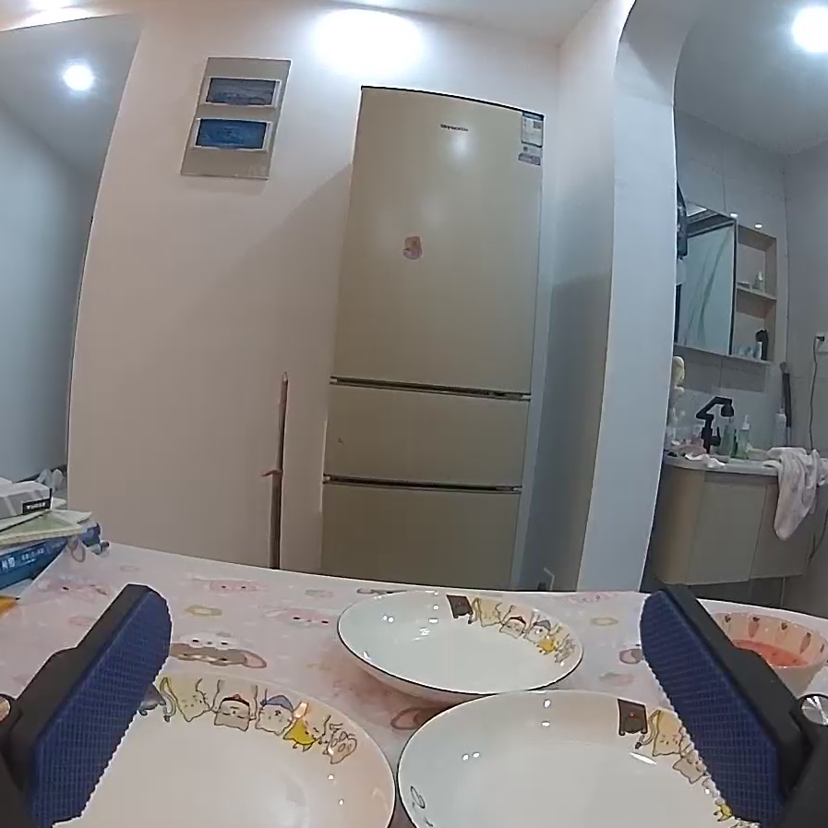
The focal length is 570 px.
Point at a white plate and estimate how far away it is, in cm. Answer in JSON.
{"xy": [240, 798], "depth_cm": 24.7}
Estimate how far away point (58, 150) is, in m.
3.037
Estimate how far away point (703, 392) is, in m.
2.110
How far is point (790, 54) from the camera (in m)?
1.420
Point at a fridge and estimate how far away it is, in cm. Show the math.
Position in the image: (440, 260)
Edge pixels: (336, 330), (532, 347)
Size in the image = √((532 - 336)² + (347 - 330)²) = 197 px
Physical size ≈ 51.6 cm
Distance from the camera = focal length · physical size / size in the image = 570 · 51.6 / 197 = 149.3 cm
